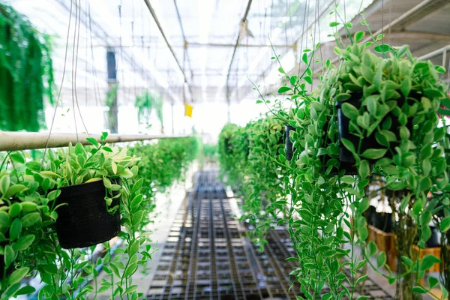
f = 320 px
As far as I can tell, pixel (73, 163) is 679 mm from the camera.
As far as I can tell, the hanging plant basket near (372, 137) is 619 mm from the camera.
As far as I can tell, the hanging potted plant near (394, 138) is 585 mm from the camera.
As far as I can tell, pixel (311, 206) is 722 mm from the camera.
As far as I can tell, pixel (126, 204) is 710 mm from the camera.
